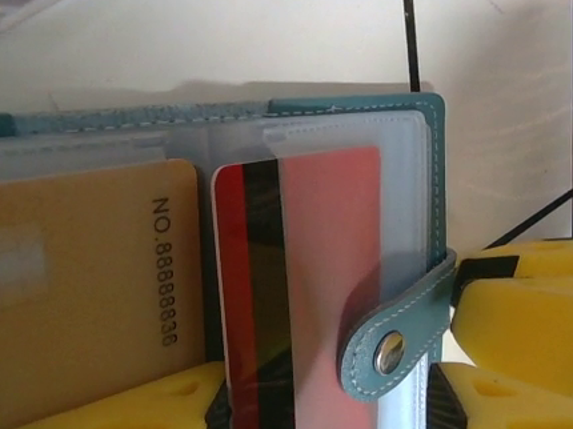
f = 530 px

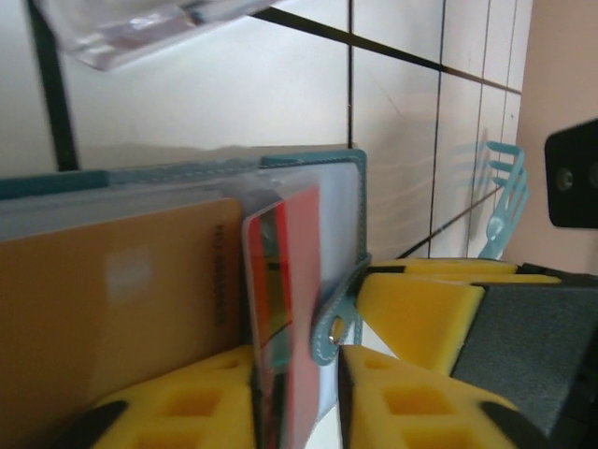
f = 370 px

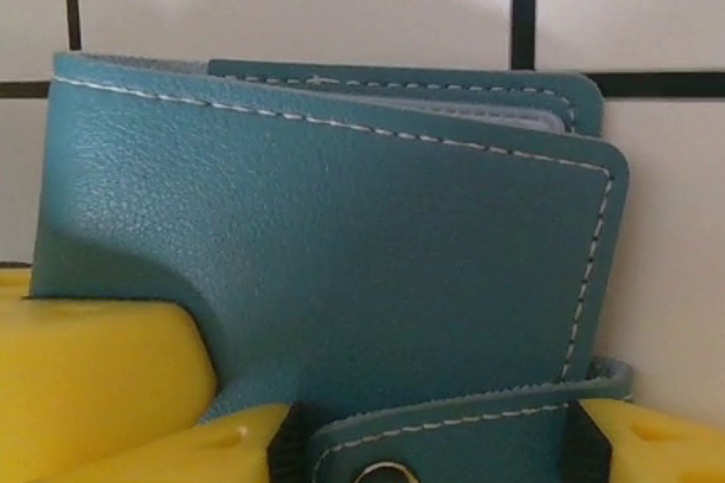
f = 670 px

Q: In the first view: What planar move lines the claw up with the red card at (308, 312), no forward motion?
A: 0.6 centimeters to the left; 0.7 centimeters up
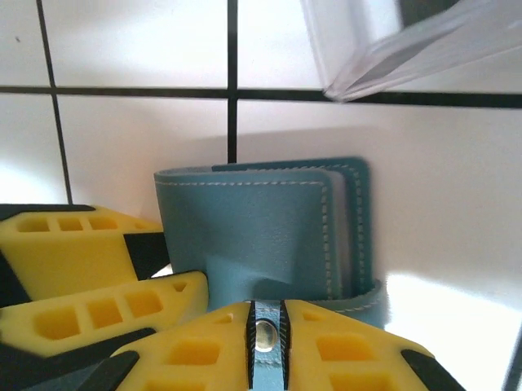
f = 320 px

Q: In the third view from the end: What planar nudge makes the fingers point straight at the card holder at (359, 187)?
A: 2.2 centimeters to the right; 2.2 centimeters up
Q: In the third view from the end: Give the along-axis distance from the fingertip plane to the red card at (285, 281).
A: Approx. 1.2 centimeters
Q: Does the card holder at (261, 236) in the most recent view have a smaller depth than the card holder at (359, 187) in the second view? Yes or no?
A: Yes
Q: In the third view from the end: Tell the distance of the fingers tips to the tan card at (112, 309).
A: Approx. 4.9 centimeters
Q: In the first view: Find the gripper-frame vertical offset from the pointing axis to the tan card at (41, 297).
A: 2.9 centimeters up
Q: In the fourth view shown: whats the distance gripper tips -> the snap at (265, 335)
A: Approx. 1.8 centimeters
